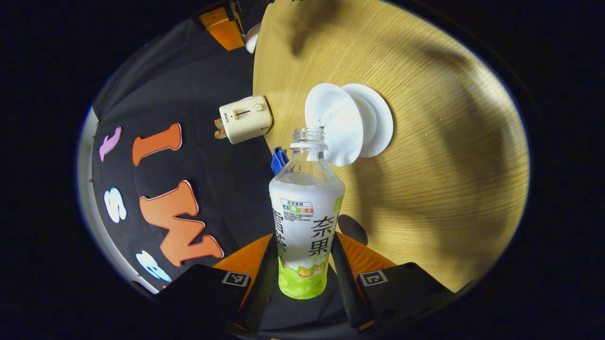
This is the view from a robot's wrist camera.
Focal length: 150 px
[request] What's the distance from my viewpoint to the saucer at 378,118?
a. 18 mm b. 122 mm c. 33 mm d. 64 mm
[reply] b
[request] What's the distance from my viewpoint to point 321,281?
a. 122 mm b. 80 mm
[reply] a
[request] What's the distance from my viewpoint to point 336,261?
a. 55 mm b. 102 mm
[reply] b
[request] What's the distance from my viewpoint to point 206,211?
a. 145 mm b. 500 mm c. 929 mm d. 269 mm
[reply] b
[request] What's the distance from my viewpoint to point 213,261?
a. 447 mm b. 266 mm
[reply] a
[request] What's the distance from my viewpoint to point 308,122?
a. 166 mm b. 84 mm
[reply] a
